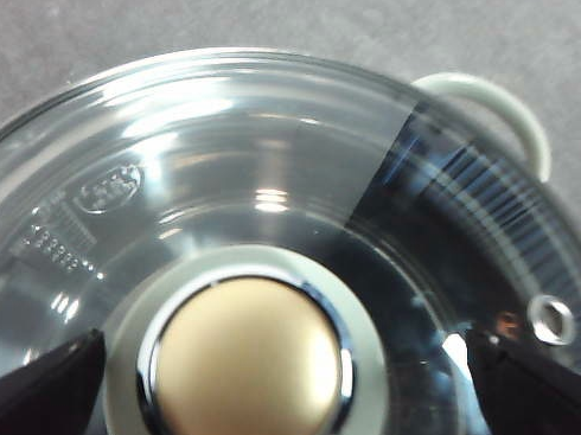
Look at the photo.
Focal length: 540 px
which is nearer, the point at (365, 185) or the knob at pixel (251, 372)
Tell me briefly.
Closer: the knob at pixel (251, 372)
Is the point at (177, 341) further away from the camera than the point at (493, 69)? (Y/N)
N
How far is the knob at pixel (251, 372) from the point at (541, 282)? Answer in a sentence.
I get 12.2 cm.
If you measured from the camera, would the point at (94, 6) or the point at (72, 347) be closer? Answer in a sentence.
The point at (72, 347) is closest.
Can you tell me which is farther away, the point at (541, 282) or the point at (390, 16)? Answer in a sentence.
The more distant is the point at (390, 16).
The point at (365, 185) from the point at (94, 6), distance? Tell me briefly.
Around 27.3 cm, point to point.
